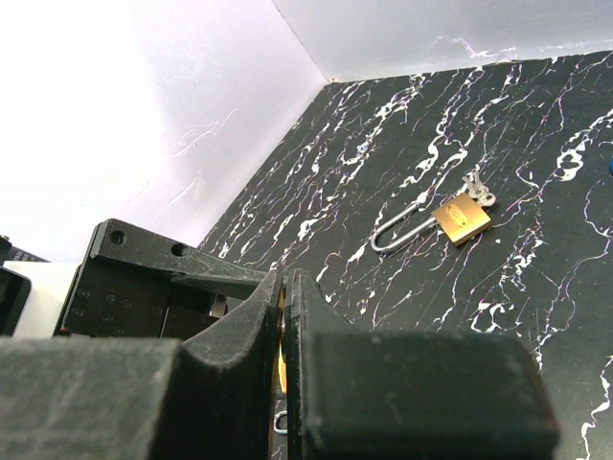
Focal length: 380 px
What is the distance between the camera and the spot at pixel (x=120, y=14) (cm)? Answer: 62.7 centimetres
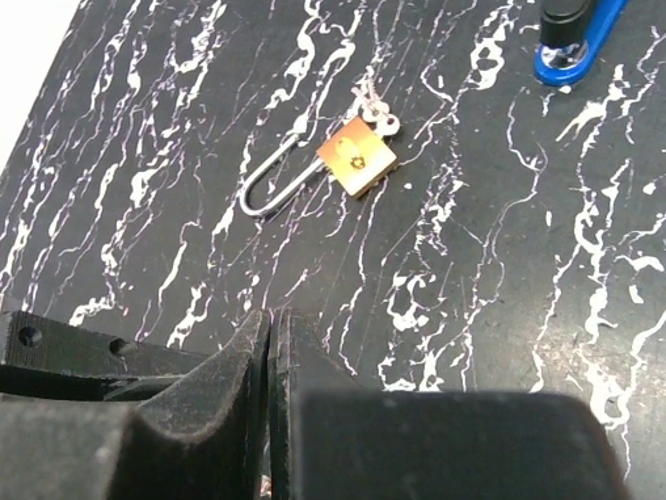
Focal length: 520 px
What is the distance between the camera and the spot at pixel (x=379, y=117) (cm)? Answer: 42.0 centimetres
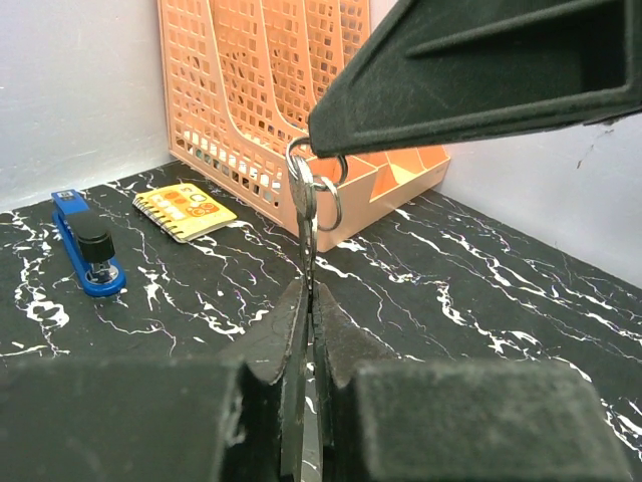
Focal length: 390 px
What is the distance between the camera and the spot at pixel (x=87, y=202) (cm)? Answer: 47.9 centimetres
